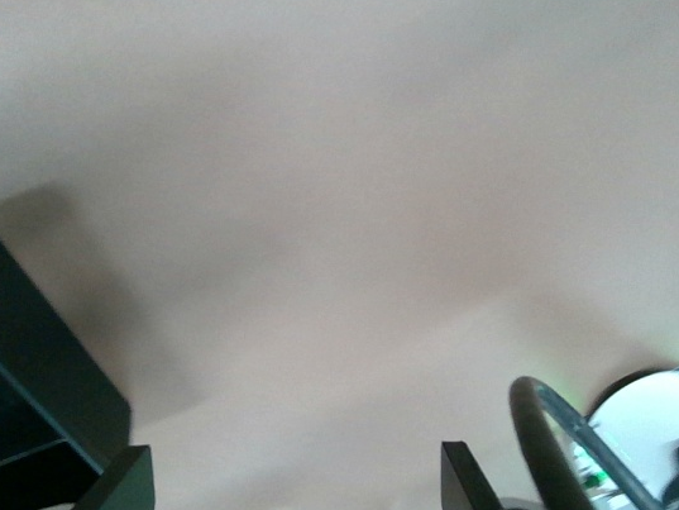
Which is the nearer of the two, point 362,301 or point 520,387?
point 520,387

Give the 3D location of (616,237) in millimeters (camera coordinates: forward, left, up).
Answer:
(485, -273, 17)

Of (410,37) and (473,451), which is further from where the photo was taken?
(473,451)

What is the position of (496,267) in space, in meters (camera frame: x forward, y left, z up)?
(0.473, -0.150, -0.012)

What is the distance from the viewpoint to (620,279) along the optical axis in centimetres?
51.5

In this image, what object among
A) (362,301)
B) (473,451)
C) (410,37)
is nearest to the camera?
(410,37)

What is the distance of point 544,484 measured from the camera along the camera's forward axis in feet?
0.339

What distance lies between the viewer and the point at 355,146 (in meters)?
0.384

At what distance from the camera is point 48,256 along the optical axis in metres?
0.373

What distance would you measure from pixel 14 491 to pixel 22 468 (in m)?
0.020

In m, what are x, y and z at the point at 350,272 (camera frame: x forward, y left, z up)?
(0.441, -0.010, -0.016)

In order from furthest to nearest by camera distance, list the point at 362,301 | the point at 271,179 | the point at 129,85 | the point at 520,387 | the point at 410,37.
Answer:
1. the point at 362,301
2. the point at 271,179
3. the point at 410,37
4. the point at 129,85
5. the point at 520,387

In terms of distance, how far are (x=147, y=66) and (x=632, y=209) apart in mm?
442

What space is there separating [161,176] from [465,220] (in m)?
0.258

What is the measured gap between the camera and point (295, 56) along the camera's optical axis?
0.342 meters

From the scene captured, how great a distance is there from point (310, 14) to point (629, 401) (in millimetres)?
562

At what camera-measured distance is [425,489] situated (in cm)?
63.1

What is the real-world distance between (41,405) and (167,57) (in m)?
0.244

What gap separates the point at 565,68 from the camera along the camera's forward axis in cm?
38.8

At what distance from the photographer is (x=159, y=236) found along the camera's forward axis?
38.5cm

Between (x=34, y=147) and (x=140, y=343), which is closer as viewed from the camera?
(x=34, y=147)

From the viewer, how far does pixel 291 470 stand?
56.0 cm

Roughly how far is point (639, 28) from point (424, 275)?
0.257 m
